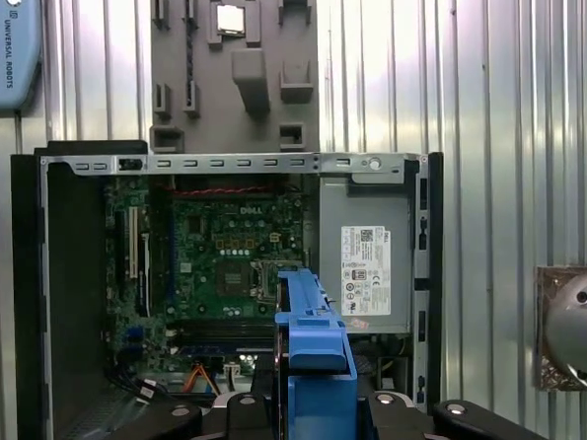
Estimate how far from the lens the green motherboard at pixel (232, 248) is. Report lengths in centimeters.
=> 47.5 cm
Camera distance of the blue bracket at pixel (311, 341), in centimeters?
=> 12.8 cm
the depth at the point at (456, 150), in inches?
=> 19.8 in
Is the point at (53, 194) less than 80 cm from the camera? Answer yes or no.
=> yes
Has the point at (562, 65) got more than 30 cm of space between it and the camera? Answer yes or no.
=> yes
